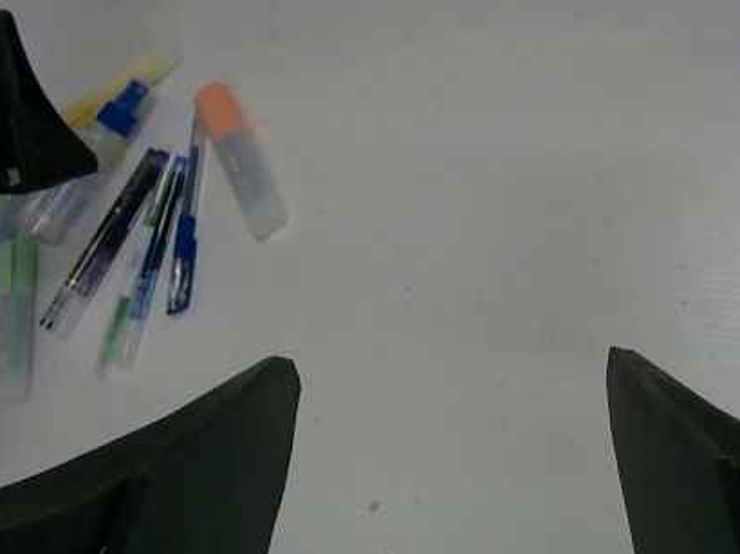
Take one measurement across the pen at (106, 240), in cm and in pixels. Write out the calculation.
Real span ≈ 13.9 cm
Edges: (53, 330), (159, 152)
Span in pixels = sqrt((159 - 53)^2 + (330 - 152)^2) = 207 px
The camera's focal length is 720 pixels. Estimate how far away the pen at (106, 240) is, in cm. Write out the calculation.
Distance = focal length * real span / span in pixels = 720 * 13.9 / 207 = 48.3 cm
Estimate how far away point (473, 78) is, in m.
0.412
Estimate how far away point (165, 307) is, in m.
0.447
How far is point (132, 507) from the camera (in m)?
0.079
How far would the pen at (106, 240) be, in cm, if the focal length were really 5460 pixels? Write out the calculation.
Distance = focal length * real span / span in pixels = 5460 * 13.9 / 207 = 366.6 cm
